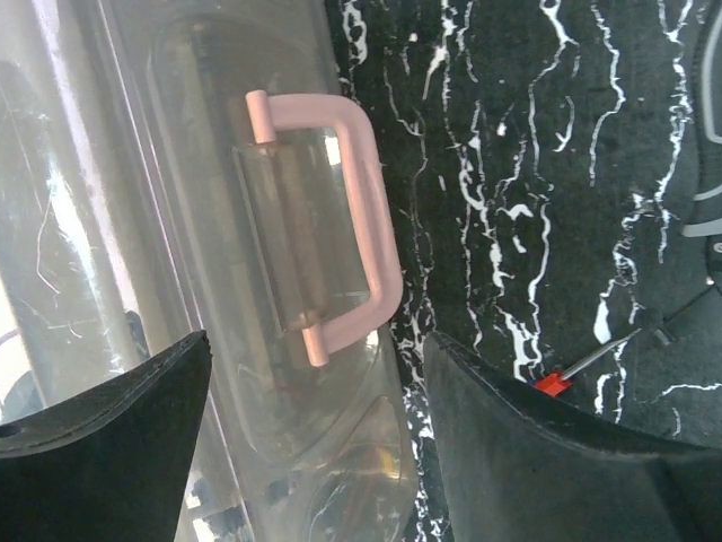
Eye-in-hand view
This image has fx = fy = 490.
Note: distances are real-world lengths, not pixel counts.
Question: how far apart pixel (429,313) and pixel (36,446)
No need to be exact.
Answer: 34 centimeters

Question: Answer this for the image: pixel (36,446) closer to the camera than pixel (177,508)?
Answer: yes

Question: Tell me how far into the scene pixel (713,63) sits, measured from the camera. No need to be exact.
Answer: 20 centimeters

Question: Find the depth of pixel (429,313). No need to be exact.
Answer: 39 centimeters

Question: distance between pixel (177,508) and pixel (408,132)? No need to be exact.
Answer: 29 centimeters

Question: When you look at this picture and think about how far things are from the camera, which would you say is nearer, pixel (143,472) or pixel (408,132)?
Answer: pixel (143,472)

